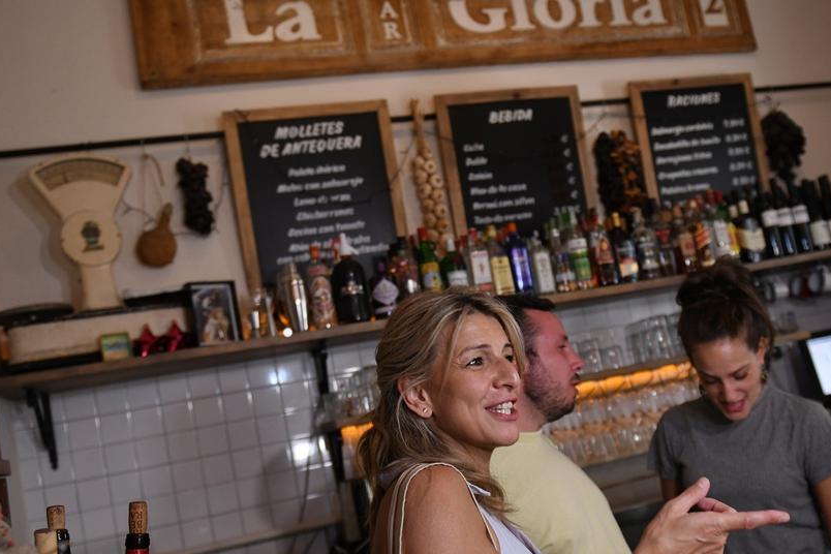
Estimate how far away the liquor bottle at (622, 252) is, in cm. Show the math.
Endpoints: (615, 212), (632, 282)
True span ≈ 30.8 cm
Span in pixels = √((632 - 615)² + (282 - 212)²) = 72 px
Focal length ≈ 940 px
Distance from the camera = focal length · true span / span in pixels = 940 · 30.8 / 72 = 402.1 cm
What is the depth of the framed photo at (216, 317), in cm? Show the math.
Endpoints: (209, 281), (217, 344)
True span ≈ 23.6 cm
Span in pixels = √((217 - 209)² + (344 - 281)²) = 64 px
Distance from the camera = focal length · true span / span in pixels = 940 · 23.6 / 64 = 346.6 cm
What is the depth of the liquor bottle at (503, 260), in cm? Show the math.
Endpoints: (494, 226), (505, 295)
True span ≈ 28.2 cm
Span in pixels = √((505 - 494)² + (295 - 226)²) = 70 px
Distance from the camera = focal length · true span / span in pixels = 940 · 28.2 / 70 = 378.7 cm
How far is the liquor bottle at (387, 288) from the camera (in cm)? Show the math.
Endpoints: (383, 257), (383, 319)
True span ≈ 24.2 cm
Span in pixels = 319 - 257 = 62 px
Distance from the camera = focal length · true span / span in pixels = 940 · 24.2 / 62 = 366.9 cm
